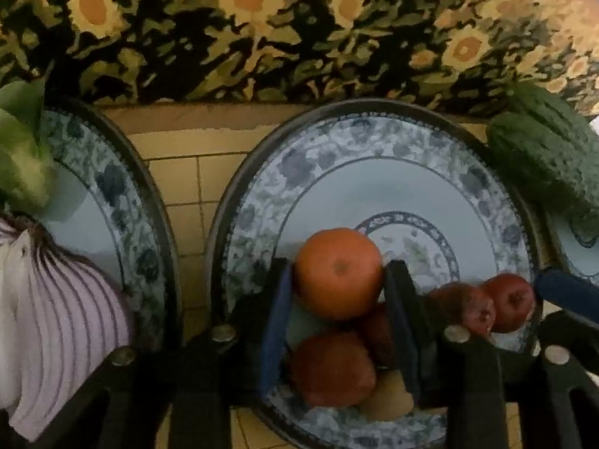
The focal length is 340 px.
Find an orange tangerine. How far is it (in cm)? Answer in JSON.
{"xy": [338, 272], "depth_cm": 11.3}
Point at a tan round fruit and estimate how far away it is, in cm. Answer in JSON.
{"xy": [389, 402], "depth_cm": 11.0}
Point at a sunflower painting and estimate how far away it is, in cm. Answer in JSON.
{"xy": [268, 0], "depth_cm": 11.3}
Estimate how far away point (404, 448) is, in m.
0.112
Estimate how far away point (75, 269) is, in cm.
7.4
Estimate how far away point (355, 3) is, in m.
0.122
